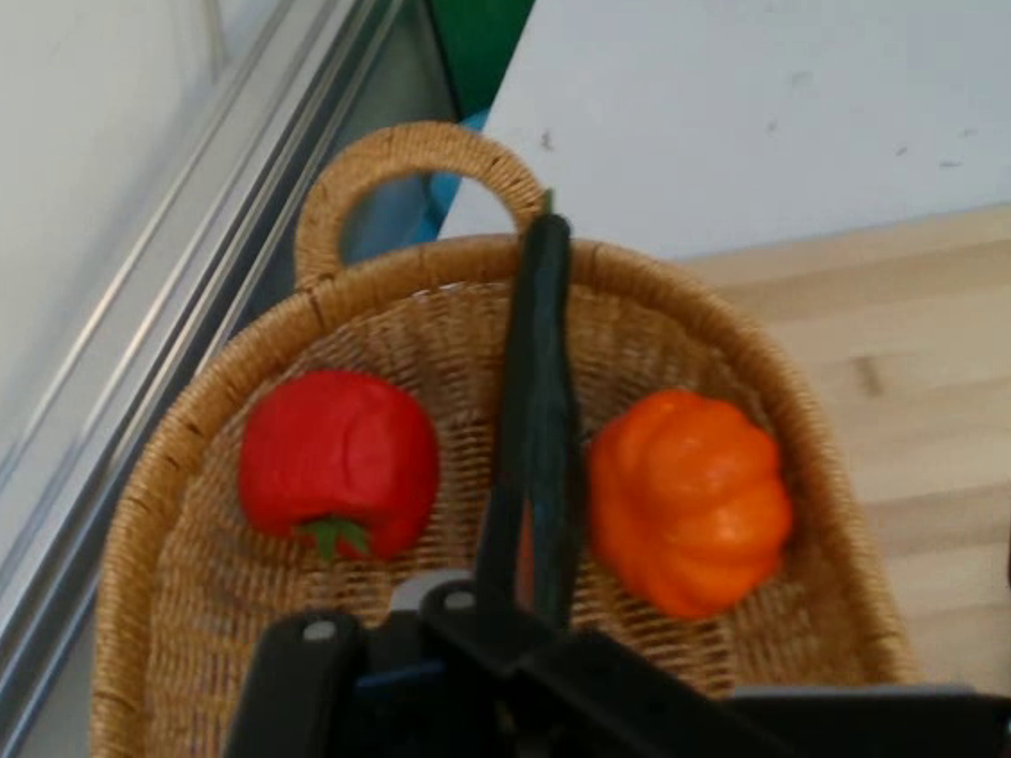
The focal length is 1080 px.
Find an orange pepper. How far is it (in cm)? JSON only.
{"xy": [689, 502], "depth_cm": 36.6}
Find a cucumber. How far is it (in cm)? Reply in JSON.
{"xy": [536, 384], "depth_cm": 39.7}
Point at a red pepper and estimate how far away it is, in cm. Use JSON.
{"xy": [334, 459], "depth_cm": 39.6}
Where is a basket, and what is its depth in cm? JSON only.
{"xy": [171, 491], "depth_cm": 40.8}
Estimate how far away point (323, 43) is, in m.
0.689
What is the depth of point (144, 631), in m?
0.382
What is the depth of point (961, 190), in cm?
53.4
